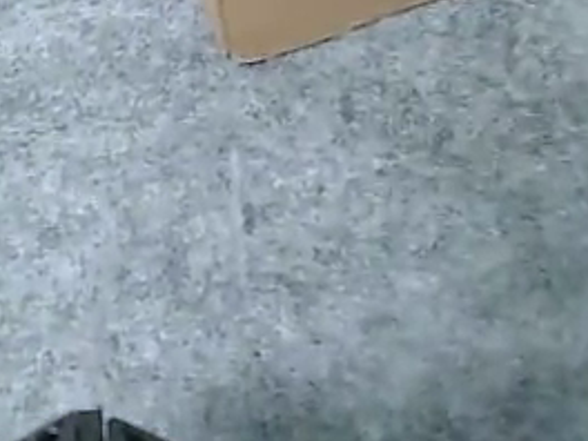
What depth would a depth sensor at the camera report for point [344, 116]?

20.0cm

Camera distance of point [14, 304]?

18.5cm

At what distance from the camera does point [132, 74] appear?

20.9cm

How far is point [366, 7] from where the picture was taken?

20.5cm

